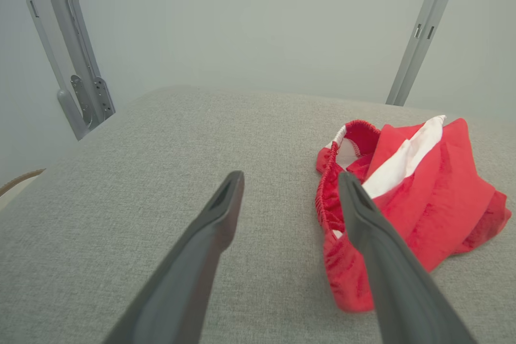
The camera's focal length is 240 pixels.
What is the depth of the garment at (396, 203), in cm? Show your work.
Physical span ≈ 15.1 cm
Edge pixels: (352, 121), (432, 270)
Apparent span = √((432 - 352)² + (270 - 121)²) = 169 px
Distance = focal length · physical span / apparent span = 240 · 15.1 / 169 = 21.4 cm
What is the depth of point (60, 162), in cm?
27.2
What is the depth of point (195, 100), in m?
0.40
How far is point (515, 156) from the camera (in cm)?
34.8
